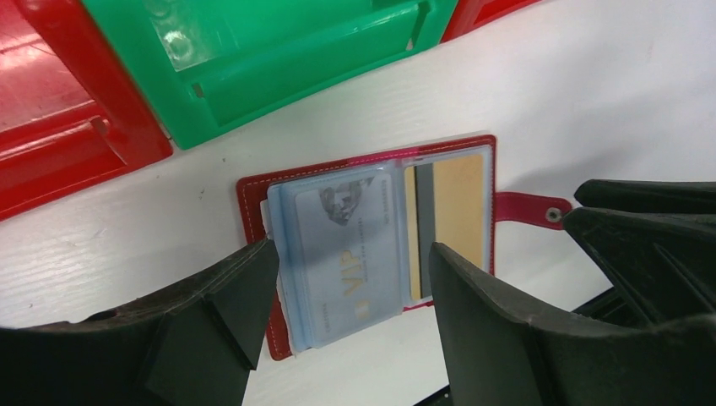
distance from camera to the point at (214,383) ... 9 cm
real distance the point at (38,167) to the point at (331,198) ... 11 cm
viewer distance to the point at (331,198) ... 19 cm
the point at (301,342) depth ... 20 cm
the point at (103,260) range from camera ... 15 cm
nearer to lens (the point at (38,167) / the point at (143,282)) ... the point at (38,167)
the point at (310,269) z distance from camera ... 19 cm
